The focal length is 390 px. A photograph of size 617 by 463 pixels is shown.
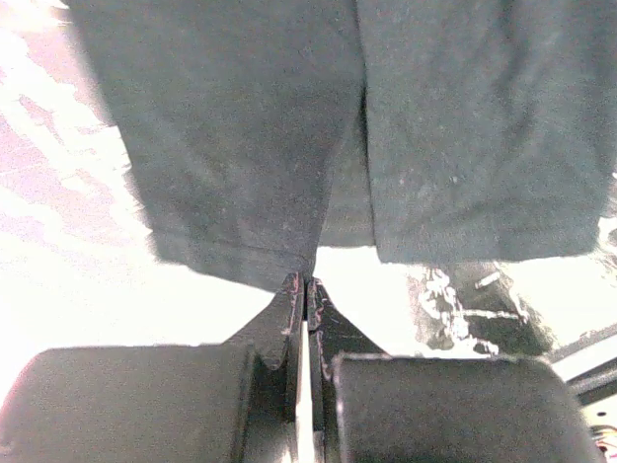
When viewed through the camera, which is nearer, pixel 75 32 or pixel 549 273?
pixel 75 32

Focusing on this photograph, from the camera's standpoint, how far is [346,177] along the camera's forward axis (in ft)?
0.692

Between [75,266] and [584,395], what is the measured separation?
1.266 ft

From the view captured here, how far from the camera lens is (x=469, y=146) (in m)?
0.192

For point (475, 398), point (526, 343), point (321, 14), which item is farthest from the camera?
point (526, 343)

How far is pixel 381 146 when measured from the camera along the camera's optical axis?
19.9cm

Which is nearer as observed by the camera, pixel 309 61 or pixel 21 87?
pixel 309 61

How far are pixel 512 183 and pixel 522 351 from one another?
0.438 feet

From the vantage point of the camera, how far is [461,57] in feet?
0.561

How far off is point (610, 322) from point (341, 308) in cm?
17.1

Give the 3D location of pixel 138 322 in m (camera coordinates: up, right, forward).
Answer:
(-0.072, -0.134, 0.302)

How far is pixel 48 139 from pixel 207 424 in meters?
0.249

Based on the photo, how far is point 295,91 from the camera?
189 mm

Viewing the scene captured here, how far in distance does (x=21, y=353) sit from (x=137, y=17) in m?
0.326

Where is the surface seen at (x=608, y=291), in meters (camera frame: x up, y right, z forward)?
(-0.036, 0.181, 0.227)

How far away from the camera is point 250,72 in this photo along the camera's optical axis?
187 mm

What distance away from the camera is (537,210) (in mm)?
206

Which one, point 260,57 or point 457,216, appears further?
point 457,216

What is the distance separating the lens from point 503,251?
0.729ft

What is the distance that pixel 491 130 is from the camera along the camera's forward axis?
18.7 cm

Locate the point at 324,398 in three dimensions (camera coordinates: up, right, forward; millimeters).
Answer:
(-21, 2, 48)

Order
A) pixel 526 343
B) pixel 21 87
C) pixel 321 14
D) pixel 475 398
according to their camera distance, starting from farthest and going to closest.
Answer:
1. pixel 526 343
2. pixel 21 87
3. pixel 321 14
4. pixel 475 398

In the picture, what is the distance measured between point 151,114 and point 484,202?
186 mm
